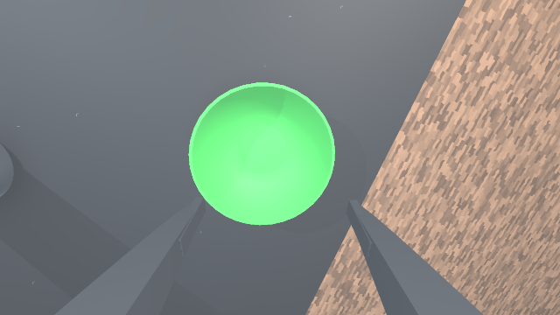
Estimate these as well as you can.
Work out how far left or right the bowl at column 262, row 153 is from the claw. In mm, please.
19 left
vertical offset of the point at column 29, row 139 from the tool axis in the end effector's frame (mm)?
11 up
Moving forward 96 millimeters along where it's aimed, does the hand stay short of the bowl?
yes
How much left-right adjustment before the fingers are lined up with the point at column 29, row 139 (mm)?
270 left
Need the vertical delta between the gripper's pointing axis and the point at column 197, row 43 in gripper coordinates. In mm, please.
108 up
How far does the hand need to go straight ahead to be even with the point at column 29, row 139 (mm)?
106
